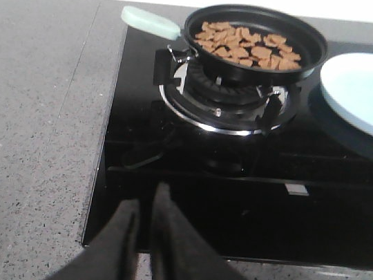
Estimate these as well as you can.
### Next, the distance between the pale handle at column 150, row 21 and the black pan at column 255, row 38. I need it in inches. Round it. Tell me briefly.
~6 inches

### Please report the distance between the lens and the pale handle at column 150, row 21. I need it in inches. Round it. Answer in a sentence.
Its depth is about 14 inches.

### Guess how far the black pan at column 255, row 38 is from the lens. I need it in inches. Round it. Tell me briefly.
Maybe 17 inches.

